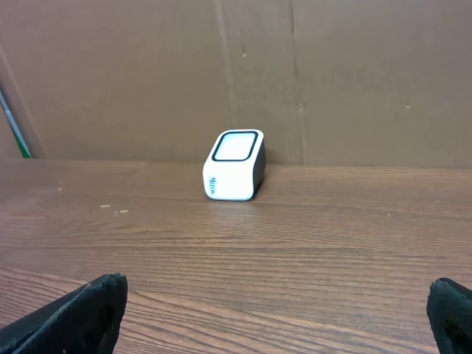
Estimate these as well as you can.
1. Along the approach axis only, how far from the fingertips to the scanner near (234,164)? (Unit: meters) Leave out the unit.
0.419
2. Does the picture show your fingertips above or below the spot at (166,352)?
above
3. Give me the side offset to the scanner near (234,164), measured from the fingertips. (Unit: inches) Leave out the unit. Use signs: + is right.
-2.9
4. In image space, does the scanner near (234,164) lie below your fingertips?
no
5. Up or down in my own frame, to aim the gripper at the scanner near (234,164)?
down
